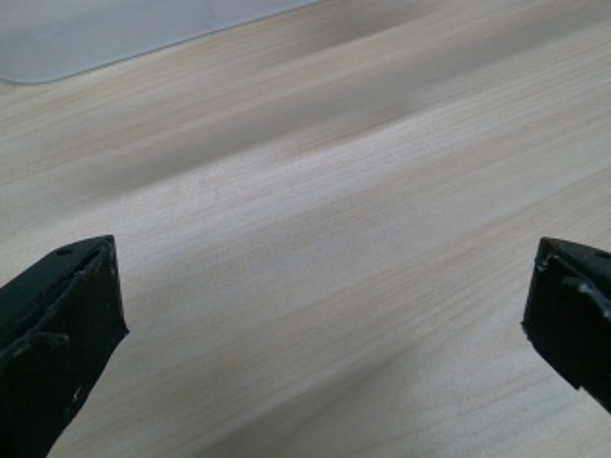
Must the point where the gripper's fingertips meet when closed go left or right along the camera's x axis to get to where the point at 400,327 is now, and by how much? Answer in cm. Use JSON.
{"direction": "right", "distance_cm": 2.7}

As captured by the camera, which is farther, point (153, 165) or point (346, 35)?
point (346, 35)

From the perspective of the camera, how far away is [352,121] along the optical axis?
0.164 m

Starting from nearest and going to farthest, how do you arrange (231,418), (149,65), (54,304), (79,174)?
(54,304)
(231,418)
(79,174)
(149,65)

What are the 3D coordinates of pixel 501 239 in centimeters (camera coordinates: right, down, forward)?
(6.9, 0.4, 15.1)

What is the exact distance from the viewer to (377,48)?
0.588ft

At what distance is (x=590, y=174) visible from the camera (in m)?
0.164

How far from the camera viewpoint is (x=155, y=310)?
13.1cm

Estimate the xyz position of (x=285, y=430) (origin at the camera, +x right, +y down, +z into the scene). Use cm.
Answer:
(-0.6, 5.9, 12.2)

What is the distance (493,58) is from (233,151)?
0.120 meters

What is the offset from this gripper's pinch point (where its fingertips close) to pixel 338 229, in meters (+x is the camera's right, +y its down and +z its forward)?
(0.008, -0.007, 0.033)

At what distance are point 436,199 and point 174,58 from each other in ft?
0.391

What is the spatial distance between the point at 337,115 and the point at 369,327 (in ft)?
0.271

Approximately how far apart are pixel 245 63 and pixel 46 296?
132mm

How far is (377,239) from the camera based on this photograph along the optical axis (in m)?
0.147

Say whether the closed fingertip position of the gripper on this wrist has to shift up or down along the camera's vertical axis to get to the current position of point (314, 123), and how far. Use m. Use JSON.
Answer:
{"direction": "up", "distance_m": 0.049}

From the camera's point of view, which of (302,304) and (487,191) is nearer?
(302,304)

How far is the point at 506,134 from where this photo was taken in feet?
0.551

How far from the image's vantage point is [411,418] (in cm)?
12.6

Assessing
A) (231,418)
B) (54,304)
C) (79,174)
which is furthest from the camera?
(79,174)

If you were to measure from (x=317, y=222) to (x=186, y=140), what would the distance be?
59 millimetres

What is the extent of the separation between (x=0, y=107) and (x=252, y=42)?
103 millimetres

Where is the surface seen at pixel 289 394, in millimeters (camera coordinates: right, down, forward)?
(-5, 50, 125)

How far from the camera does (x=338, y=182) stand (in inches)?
6.05

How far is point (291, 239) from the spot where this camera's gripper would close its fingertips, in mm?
32

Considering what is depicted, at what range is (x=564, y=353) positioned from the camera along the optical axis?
8.1 cm

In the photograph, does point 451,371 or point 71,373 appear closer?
point 71,373
